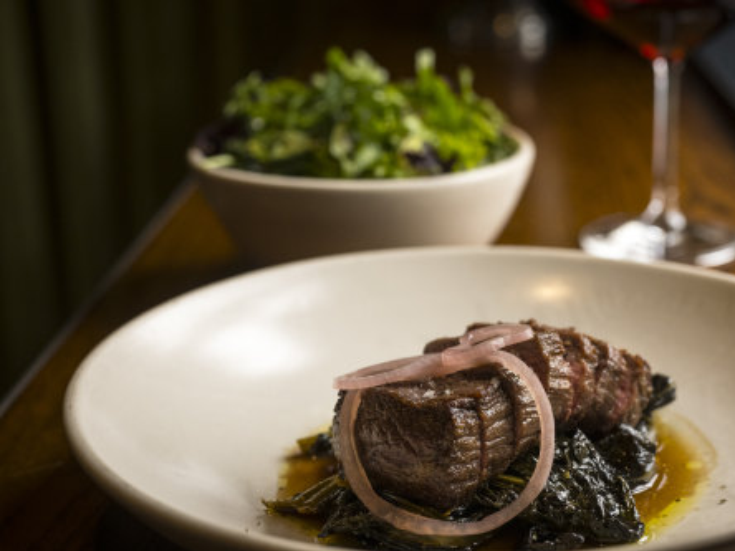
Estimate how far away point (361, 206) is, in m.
0.673
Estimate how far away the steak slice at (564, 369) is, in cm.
51.0
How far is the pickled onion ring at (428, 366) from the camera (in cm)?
47.9
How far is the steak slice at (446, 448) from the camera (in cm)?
47.6
